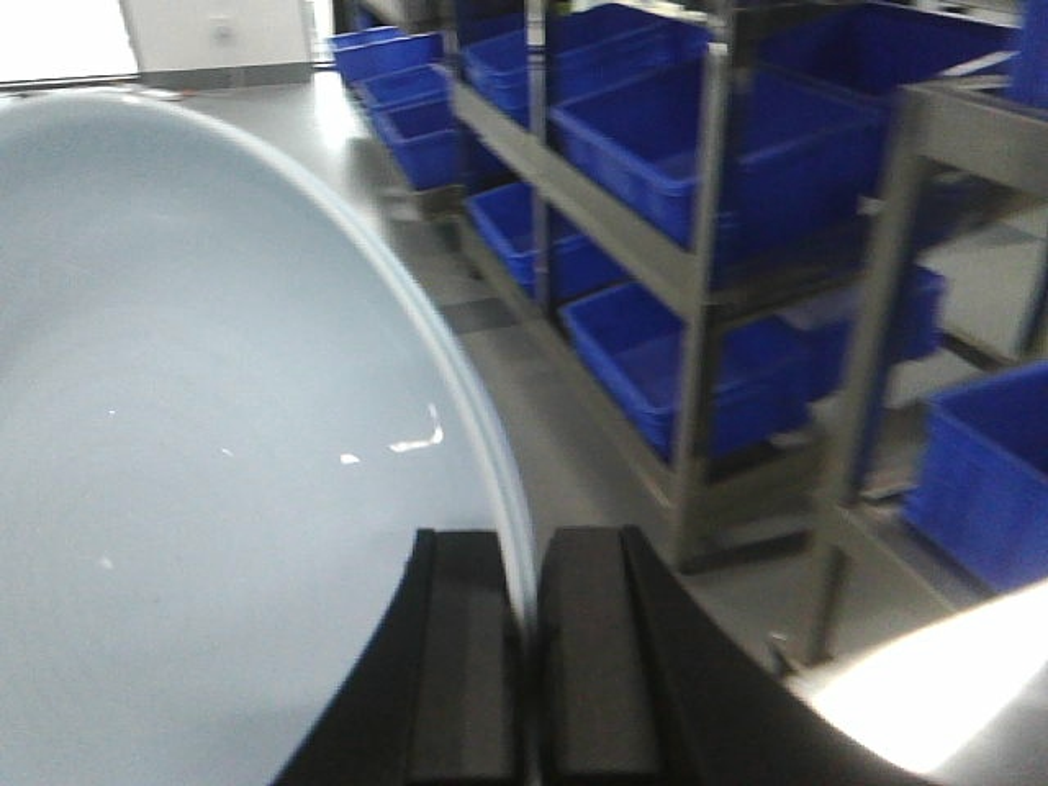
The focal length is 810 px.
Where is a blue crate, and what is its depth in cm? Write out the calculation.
Pixel: (976, 503)
Endpoints: (975, 382), (975, 577)
Size in the image = 577 - 382 = 195 px
Real size: about 22.9 cm
Distance = focal length * real size / size in the image = 810 * 22.9 / 195 = 95.1 cm
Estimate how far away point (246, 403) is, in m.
0.15
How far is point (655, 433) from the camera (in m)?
1.44
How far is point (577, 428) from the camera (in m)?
1.86
